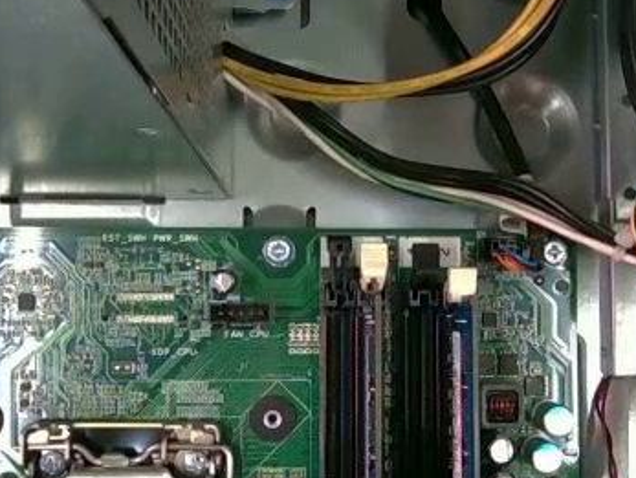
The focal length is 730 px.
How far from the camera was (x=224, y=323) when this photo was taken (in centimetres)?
18.7

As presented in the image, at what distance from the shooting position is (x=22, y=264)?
7.44 inches

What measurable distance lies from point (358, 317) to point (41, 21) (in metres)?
0.122

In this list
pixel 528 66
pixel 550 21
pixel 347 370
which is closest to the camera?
pixel 550 21

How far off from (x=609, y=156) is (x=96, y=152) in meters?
0.137

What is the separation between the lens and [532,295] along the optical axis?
0.625 ft

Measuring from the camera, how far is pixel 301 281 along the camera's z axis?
18.9 cm

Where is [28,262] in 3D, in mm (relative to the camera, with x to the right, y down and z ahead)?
(-75, 6, 189)

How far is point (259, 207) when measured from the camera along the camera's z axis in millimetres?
201

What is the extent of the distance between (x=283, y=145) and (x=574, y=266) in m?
0.085

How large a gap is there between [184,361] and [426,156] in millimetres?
86

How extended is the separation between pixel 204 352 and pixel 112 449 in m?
0.033

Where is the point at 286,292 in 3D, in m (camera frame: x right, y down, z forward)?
(-0.008, 0.014, 0.189)

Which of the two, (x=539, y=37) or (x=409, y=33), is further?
(x=409, y=33)

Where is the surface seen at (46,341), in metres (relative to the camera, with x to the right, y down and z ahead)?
(-0.070, 0.027, 0.187)

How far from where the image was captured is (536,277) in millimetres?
191

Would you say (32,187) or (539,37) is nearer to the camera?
(539,37)

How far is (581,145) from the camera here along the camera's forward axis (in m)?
0.204

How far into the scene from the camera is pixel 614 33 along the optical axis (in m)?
0.204

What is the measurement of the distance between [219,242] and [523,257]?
7.9 cm

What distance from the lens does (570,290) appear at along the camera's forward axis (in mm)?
191

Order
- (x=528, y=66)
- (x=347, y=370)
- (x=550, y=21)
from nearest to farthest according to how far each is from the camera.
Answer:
(x=550, y=21)
(x=347, y=370)
(x=528, y=66)
